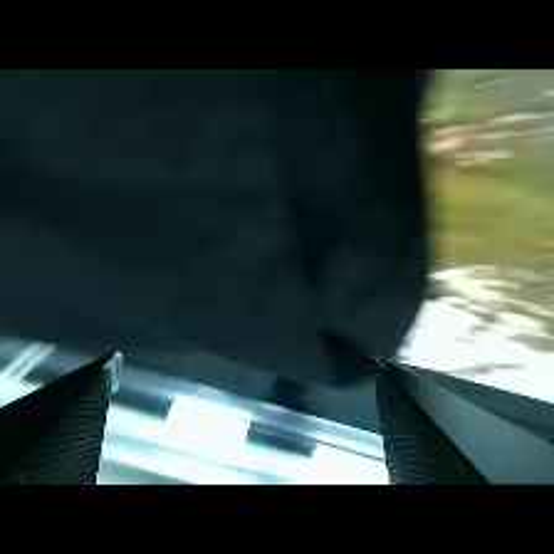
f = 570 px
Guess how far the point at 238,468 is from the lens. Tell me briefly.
Depth: 11.9 inches.
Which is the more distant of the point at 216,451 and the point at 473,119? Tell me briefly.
The point at 216,451.
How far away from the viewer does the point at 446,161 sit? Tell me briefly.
Estimated at 10.0 inches.
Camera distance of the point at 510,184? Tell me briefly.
Estimated at 10.1 inches.
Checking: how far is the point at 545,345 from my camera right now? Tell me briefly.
Depth: 10.8 inches.
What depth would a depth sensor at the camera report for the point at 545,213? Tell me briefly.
10.1 inches.
